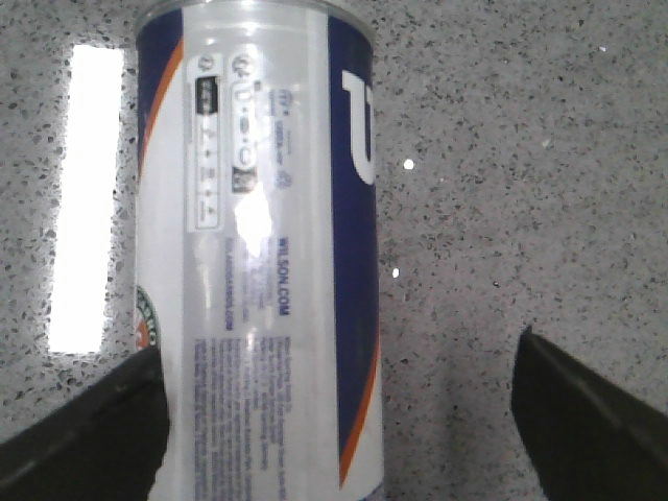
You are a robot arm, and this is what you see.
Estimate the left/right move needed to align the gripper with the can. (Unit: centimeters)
1.7 left

